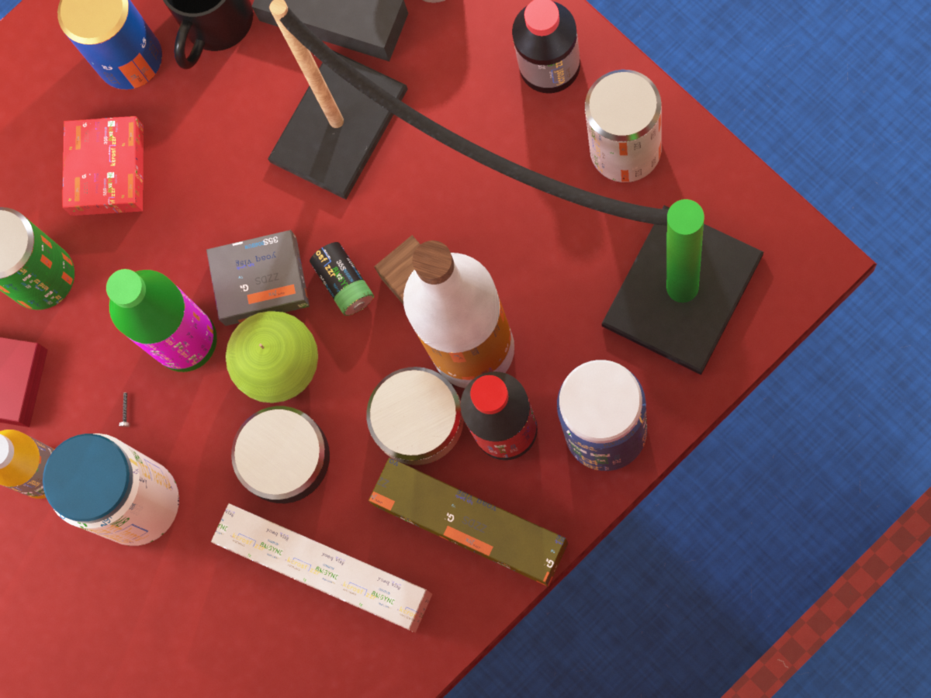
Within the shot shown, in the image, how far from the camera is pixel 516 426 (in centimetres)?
150.1

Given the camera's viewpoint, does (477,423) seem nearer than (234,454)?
Yes

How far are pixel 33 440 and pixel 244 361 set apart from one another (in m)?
0.20

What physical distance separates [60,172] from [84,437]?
0.34 metres

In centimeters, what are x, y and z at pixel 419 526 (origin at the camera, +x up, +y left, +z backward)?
(-15.8, 4.1, -159.5)

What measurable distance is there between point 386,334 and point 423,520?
18.7 cm

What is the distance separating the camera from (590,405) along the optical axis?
1.47 m

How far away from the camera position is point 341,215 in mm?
1683

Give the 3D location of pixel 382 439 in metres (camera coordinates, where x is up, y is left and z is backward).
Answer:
(-0.080, 0.074, -1.595)

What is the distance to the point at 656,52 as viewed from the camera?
245.6cm

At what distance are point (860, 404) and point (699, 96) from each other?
472 mm

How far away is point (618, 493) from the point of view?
159.7 cm

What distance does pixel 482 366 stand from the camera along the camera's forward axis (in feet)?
5.10

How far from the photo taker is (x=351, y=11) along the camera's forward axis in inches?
66.56

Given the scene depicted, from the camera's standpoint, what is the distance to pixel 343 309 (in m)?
1.64

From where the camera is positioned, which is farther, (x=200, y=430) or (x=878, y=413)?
(x=878, y=413)

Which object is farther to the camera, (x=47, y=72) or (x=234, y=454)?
(x=47, y=72)

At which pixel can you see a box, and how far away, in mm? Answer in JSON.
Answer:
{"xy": [322, 568], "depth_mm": 1567}

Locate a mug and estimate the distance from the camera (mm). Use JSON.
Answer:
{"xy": [209, 25], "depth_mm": 1676}
